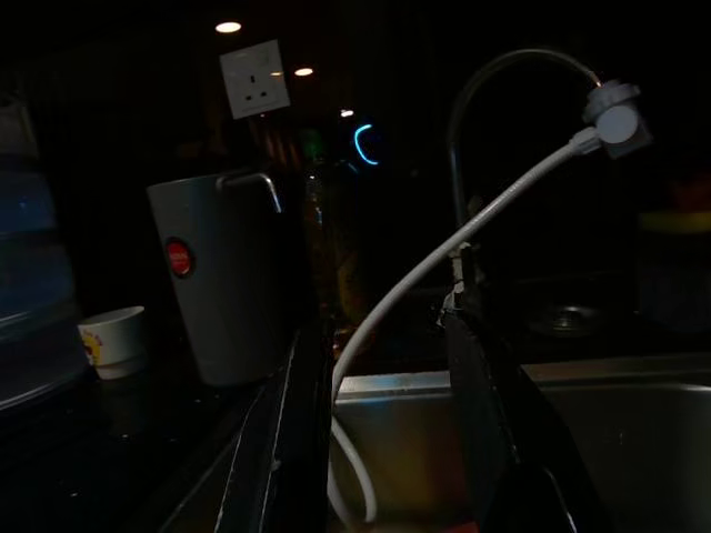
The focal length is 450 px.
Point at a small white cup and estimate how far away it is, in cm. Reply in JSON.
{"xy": [112, 339], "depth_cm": 60.0}
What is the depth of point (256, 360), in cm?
53.0
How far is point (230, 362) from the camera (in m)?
0.52
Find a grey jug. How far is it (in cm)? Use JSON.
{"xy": [223, 289], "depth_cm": 50.2}
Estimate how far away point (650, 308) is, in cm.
49.5
